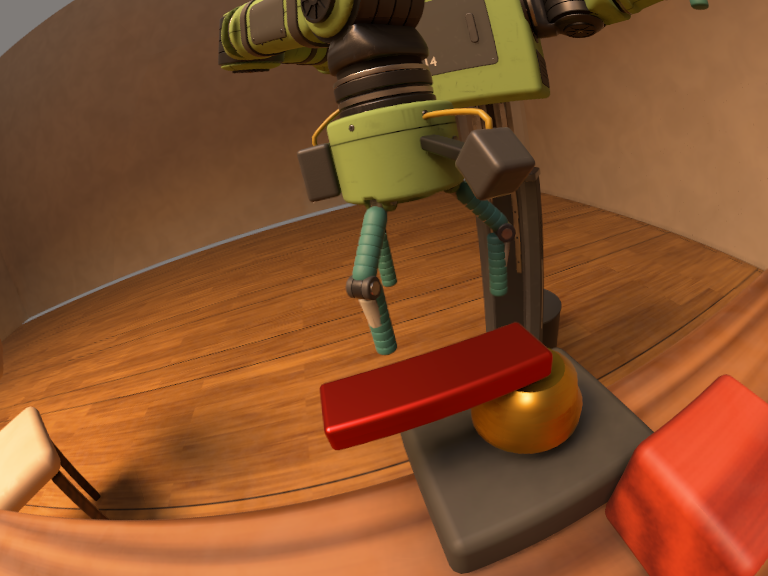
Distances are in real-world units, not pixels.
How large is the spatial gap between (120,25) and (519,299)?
23.904 feet

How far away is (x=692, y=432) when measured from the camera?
4.05 inches

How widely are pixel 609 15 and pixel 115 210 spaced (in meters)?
6.886

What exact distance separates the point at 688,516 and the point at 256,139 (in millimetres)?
5952

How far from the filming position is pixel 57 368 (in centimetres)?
227.0

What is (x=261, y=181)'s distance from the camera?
17.346 feet

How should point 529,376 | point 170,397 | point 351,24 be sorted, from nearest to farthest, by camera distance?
point 529,376 < point 351,24 < point 170,397

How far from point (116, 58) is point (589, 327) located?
7.386 meters

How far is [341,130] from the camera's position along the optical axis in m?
0.182

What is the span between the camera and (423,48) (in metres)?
0.173

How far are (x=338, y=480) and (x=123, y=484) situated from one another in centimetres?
105.5

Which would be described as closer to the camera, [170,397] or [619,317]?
[619,317]

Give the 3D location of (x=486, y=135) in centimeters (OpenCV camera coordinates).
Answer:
(4.3, -6.3, 12.9)

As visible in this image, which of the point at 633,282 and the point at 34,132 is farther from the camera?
the point at 34,132

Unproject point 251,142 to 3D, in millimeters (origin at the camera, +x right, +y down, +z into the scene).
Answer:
(-2164, -2376, 5002)

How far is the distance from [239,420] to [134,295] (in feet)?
11.980

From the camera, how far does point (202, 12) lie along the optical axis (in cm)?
387.2

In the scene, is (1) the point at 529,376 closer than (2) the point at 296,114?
Yes

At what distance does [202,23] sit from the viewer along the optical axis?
12.995 feet

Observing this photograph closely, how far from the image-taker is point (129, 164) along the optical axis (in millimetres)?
4561

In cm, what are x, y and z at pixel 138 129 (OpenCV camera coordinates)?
(-417.6, -269.6, 438.4)

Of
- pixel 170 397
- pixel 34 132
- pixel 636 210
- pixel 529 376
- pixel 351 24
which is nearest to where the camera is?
pixel 529 376

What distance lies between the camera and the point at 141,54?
3.866m
